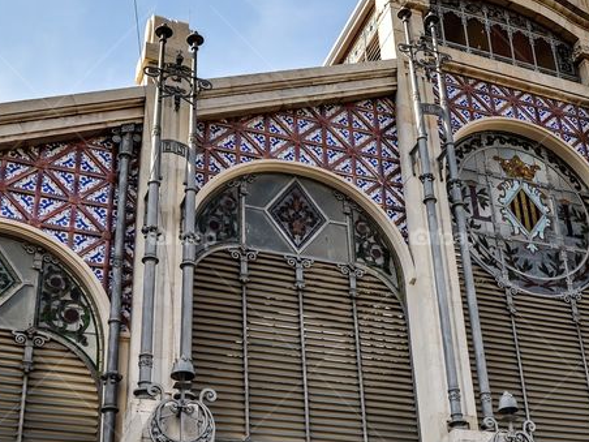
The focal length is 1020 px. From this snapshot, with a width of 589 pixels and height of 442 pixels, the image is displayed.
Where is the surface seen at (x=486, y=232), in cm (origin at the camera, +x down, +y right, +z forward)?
(18, 304, 1591)

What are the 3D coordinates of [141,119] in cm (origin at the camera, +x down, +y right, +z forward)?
(-141, -211, 1466)

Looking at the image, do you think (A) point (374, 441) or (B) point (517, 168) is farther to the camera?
(B) point (517, 168)

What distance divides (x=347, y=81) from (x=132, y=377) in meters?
6.27

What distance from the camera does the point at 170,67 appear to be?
14.7m

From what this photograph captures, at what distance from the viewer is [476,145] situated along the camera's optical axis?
16.9 metres

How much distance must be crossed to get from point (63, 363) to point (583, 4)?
42.6ft

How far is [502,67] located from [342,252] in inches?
211

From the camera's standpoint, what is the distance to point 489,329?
14.8 meters

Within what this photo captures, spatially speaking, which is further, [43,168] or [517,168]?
[517,168]

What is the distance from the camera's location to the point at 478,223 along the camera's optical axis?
52.3 ft

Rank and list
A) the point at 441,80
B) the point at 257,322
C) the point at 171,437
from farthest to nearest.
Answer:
the point at 441,80, the point at 257,322, the point at 171,437

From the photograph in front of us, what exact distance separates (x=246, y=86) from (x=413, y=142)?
2.74 meters

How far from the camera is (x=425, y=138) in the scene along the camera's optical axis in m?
15.6

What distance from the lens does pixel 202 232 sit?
46.4 feet

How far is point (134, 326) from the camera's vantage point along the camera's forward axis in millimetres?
12698

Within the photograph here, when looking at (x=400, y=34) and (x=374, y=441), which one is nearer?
(x=374, y=441)

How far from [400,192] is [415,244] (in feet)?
3.48

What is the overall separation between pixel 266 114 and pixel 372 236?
2465 millimetres

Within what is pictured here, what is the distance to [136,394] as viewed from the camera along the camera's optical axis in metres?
11.7

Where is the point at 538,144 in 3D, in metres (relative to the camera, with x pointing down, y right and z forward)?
(-1.37, 4.30, 17.65)

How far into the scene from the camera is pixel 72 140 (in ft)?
46.9

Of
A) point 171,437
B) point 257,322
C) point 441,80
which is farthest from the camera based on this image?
point 441,80
